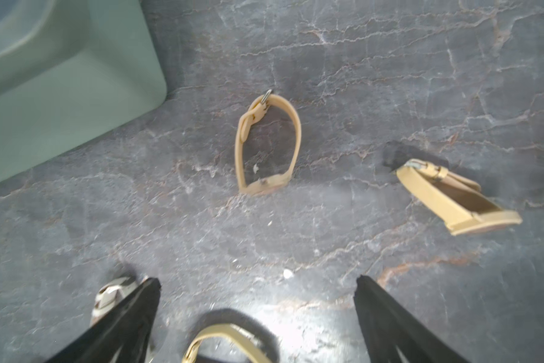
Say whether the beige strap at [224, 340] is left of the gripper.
yes
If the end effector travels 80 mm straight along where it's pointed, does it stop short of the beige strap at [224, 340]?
no
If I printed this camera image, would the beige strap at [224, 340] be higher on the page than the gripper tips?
no
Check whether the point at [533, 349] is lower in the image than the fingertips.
yes
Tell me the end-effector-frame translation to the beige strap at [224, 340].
28 mm left, 109 mm down and 33 mm forward
